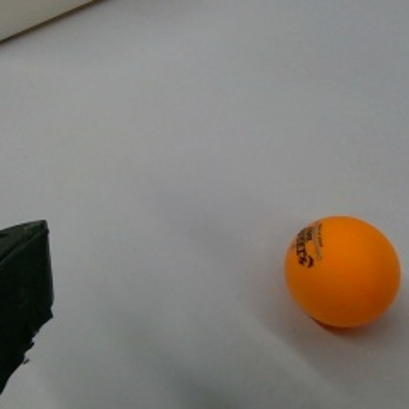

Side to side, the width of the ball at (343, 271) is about 3.8 cm.
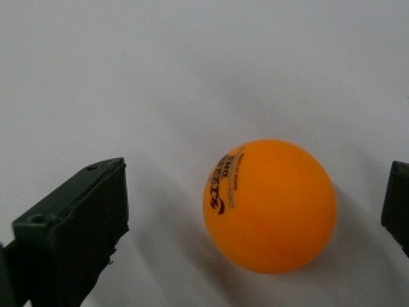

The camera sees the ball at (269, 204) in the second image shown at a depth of 7.3 cm.
